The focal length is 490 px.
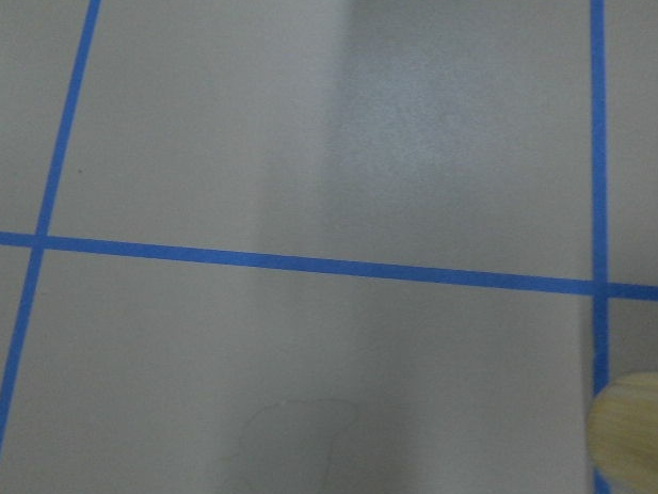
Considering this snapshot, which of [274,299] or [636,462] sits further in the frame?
[274,299]

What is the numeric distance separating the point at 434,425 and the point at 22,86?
41.1cm

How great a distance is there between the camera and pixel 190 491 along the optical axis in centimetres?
32.5

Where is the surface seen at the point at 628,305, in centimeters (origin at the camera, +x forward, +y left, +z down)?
(32.0, -19.6, 3.8)

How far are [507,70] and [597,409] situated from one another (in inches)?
9.47

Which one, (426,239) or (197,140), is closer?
(426,239)

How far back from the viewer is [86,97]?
1.296ft

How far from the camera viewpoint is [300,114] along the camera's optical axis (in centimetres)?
37.3

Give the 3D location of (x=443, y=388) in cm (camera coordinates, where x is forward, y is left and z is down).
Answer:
(32.2, -7.5, 9.3)

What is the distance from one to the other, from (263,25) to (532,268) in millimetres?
275

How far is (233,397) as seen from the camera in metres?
0.335

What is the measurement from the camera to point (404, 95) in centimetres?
36.8

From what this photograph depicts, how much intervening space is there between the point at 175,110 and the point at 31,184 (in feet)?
0.410

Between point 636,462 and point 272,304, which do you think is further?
point 272,304

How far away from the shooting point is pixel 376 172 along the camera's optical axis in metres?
0.357

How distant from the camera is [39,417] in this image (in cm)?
34.5

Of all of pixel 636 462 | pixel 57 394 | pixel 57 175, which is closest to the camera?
pixel 636 462

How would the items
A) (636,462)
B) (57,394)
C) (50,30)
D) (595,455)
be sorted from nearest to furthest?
1. (636,462)
2. (595,455)
3. (57,394)
4. (50,30)

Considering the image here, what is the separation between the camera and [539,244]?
33.5 centimetres

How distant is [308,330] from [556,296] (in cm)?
16.7

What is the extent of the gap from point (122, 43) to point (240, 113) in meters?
0.121

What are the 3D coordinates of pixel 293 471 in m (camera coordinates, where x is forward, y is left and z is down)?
(0.321, 0.023, 0.146)

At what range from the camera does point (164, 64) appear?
39.4 centimetres
